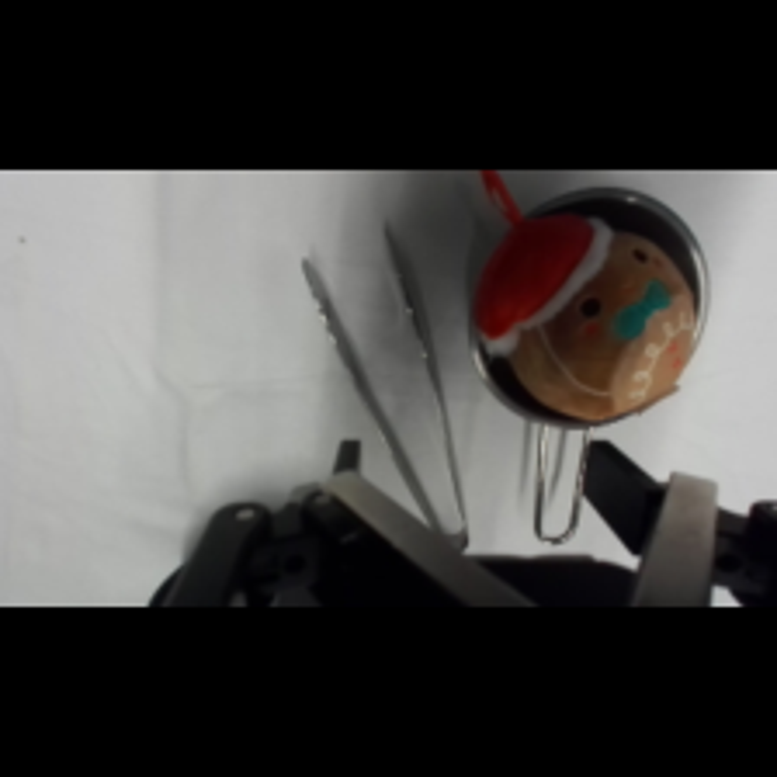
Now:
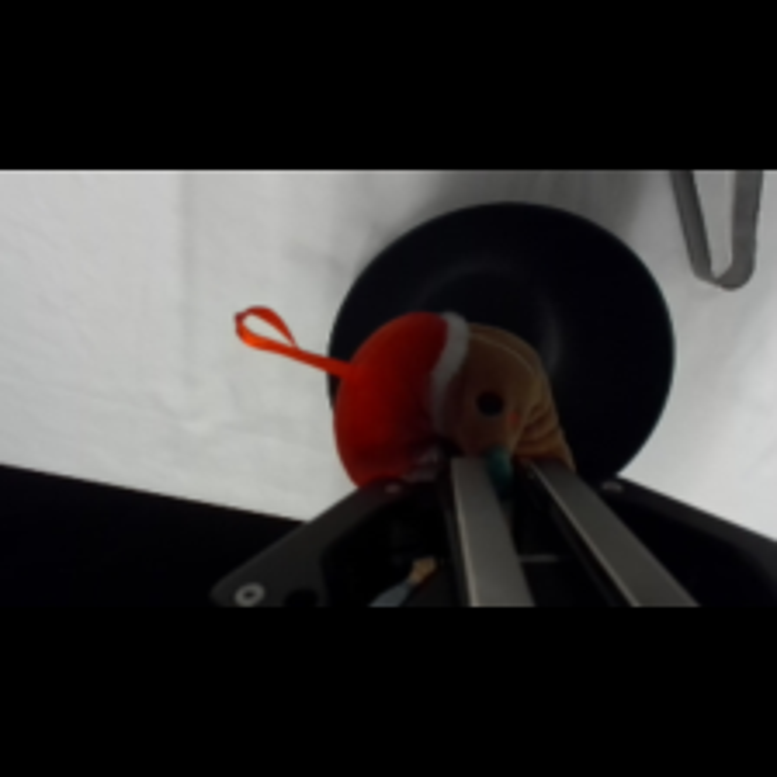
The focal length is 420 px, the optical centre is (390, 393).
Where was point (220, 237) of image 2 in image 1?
[71, 516]
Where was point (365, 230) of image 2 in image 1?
[191, 509]
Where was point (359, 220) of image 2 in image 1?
[184, 502]
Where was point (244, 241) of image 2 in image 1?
[92, 518]
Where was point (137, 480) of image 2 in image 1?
out of view
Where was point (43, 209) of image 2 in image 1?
out of view
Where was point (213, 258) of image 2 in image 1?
[66, 531]
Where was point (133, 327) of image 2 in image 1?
out of view
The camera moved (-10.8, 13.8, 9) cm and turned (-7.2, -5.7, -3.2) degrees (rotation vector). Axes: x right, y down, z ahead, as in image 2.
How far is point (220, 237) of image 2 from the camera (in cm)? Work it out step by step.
Same point in image 1: (71, 516)
Lens distortion: small
Corrected for the turn = (71, 516) rotated by (7.2, 5.7, 3.2) degrees = (135, 439)
Shift in y = 439 - 237 = 202 px
Pixels from centre = 439 - 393 = 46 px
Depth = (focal length × move down - pixels from centre × move ahead) / shift = (420 × 13.8 - 46 × 9) / 202 = (5796 - 414) / 202 = 5382 / 202 = 26.6 cm
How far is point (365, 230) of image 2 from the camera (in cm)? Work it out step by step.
Same point in image 1: (191, 509)
Lens distortion: small
Corrected for the turn = (191, 509) rotated by (7.2, 5.7, 3.2) degrees = (240, 441)
Shift in y = 441 - 230 = 211 px
Pixels from centre = 441 - 393 = 48 px
Depth = (focal length × move down - pixels from centre × move ahead) / shift = (420 × 13.8 - 48 × 9) / 211 = (5796 - 432) / 211 = 5364 / 211 = 25.4 cm
